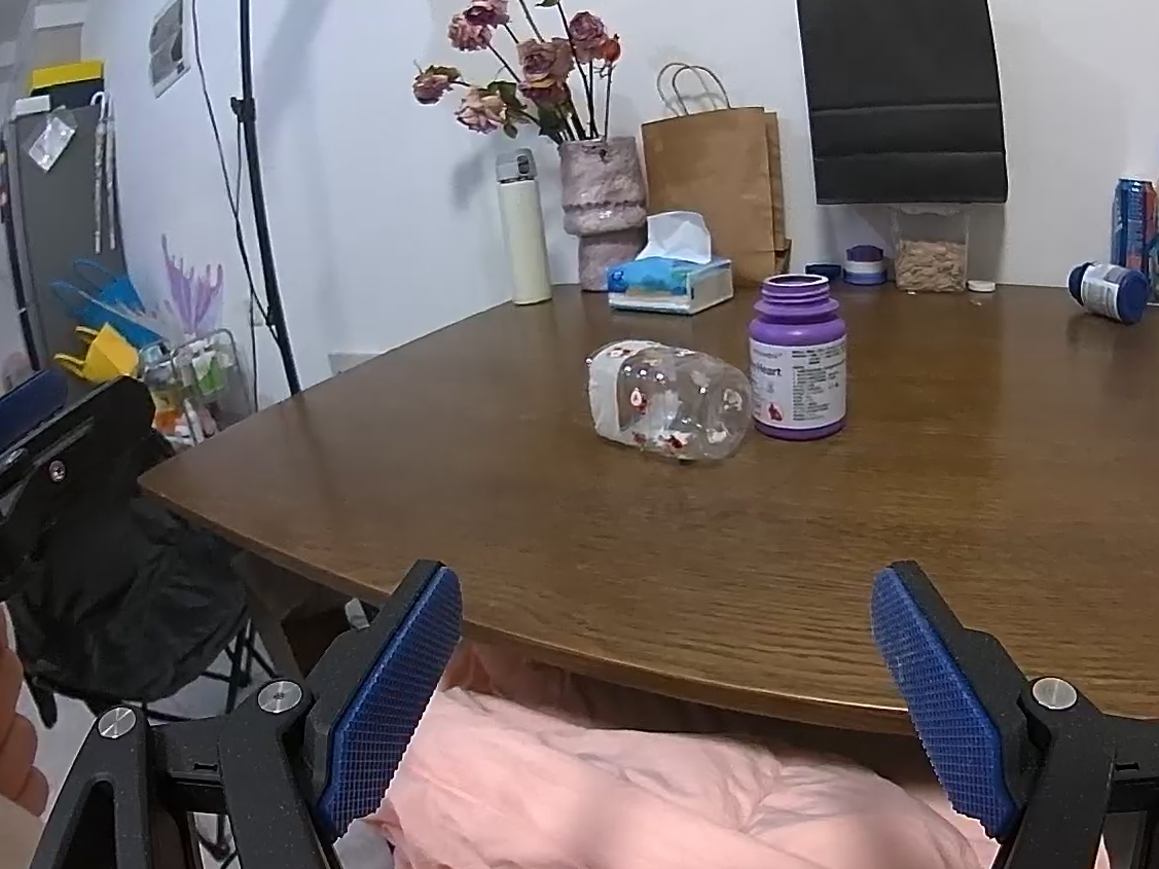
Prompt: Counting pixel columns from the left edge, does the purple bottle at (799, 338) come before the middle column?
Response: No.

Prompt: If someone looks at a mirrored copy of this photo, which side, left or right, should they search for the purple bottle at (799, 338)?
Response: Left.

